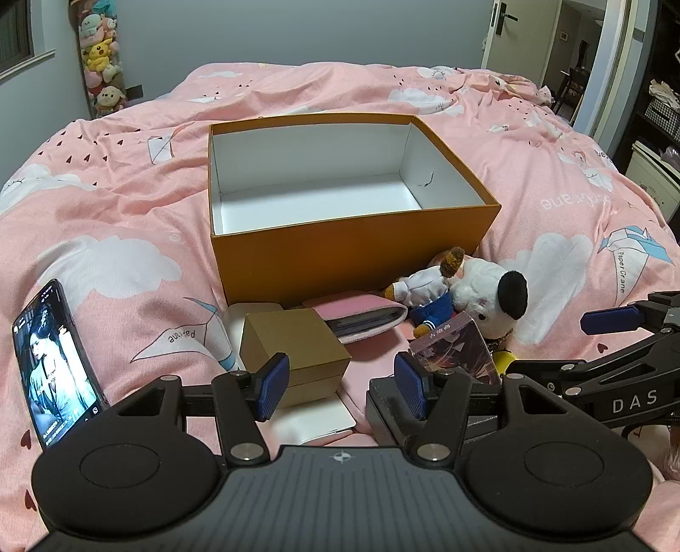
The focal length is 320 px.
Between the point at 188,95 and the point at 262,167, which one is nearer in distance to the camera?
the point at 262,167

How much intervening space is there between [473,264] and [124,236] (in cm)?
35.5

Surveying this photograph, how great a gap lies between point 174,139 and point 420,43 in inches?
79.05

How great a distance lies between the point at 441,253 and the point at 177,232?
0.303 metres

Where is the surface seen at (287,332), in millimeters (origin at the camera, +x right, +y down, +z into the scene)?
(-38, 35, 223)

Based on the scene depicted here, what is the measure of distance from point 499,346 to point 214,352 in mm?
287

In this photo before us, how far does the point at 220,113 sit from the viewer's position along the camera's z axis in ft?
1.812

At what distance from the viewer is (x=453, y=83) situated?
92.8 cm

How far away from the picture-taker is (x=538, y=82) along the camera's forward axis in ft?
5.854

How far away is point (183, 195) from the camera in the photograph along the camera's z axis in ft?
1.356

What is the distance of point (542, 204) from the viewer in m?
0.316

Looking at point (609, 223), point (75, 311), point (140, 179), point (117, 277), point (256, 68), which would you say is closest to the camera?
point (75, 311)

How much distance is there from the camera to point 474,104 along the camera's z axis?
0.806 metres

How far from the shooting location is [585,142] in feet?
2.356

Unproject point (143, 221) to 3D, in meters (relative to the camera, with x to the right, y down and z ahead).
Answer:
(-0.247, -0.077, 0.335)

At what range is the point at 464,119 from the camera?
734mm

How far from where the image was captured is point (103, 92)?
1.256 meters

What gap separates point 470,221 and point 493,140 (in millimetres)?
259

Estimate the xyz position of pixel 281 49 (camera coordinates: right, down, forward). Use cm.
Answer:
(-37.6, -147.9, 157.4)

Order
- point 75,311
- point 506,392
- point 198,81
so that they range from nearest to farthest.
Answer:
point 506,392
point 75,311
point 198,81

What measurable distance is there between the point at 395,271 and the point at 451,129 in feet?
1.731

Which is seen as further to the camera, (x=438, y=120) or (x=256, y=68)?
(x=256, y=68)

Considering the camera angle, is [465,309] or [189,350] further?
[465,309]
